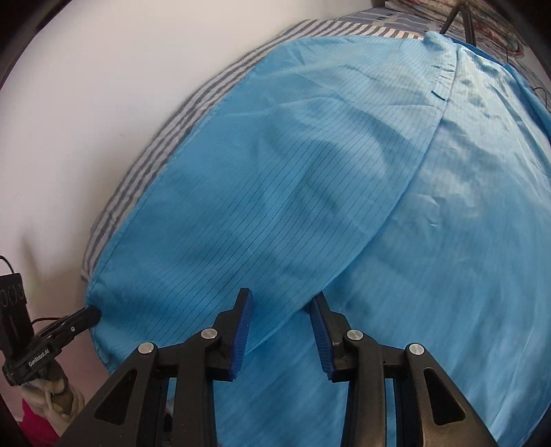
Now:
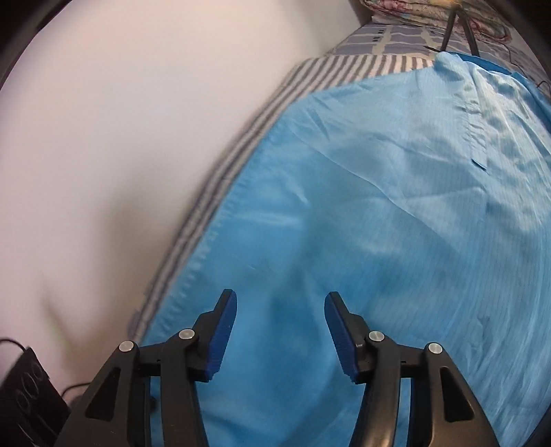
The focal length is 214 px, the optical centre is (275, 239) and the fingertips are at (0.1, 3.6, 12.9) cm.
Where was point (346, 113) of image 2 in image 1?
[326, 54]
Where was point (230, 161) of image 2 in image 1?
[217, 80]
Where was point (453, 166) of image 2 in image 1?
[411, 91]
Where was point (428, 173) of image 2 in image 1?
[388, 93]
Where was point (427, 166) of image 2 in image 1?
[388, 89]
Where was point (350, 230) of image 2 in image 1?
[305, 114]
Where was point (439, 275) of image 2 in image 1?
[388, 152]
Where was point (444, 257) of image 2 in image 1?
[393, 141]
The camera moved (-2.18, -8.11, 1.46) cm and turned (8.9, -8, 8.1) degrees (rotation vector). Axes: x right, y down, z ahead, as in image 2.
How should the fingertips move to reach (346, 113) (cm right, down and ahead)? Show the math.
Match in image 1: (326, 54)
Lens distortion: too large to triangulate
Depth by eye ≈ 23.3 cm
Right of the camera ≈ 9.3 cm
Down from the camera ≈ -16.5 cm
Offset = (right, down, depth) - fingertips = (9.3, -16.5, 23.3) - (0.1, 3.6, 12.9) = (9.2, -20.1, 10.4) cm
Between the fingers? no
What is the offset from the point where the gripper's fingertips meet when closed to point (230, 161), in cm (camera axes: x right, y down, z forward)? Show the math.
Match in image 1: (217, 80)
Lens distortion: too large to triangulate
Depth by eye ≈ 30.1 cm
Right of the camera ≈ -6.7 cm
Down from the camera ≈ -11.6 cm
Offset = (right, down, depth) - fingertips = (-6.7, -11.6, 30.1) - (0.1, 3.6, 12.9) = (-6.8, -15.2, 17.2) cm
Between the fingers? no
